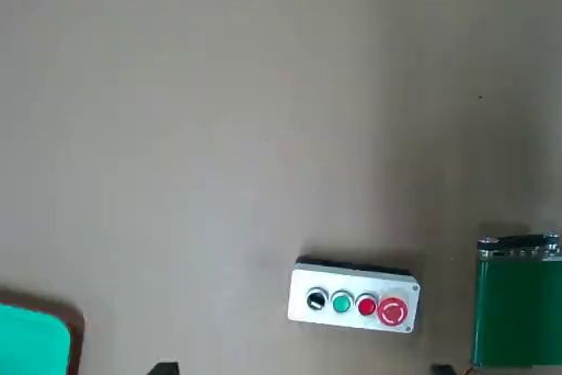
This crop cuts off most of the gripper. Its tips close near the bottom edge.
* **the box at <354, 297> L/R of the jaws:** Right
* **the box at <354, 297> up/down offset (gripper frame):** 8.5 centimeters down
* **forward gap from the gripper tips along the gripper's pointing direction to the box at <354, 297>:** 39.6 centimeters
